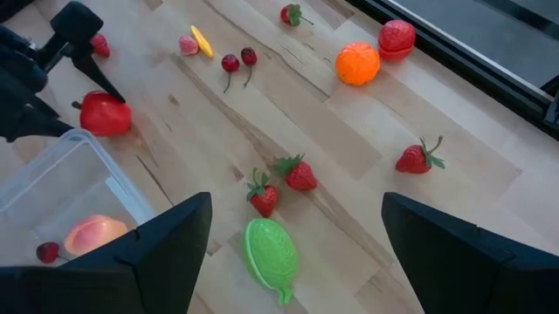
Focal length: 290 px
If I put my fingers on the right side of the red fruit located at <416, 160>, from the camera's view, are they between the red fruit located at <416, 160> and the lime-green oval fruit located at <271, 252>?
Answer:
No
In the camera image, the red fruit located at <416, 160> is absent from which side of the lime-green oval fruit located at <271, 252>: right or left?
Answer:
Left
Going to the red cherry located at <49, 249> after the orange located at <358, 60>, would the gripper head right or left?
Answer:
Left
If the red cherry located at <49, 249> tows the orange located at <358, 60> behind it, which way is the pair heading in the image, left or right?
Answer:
Left
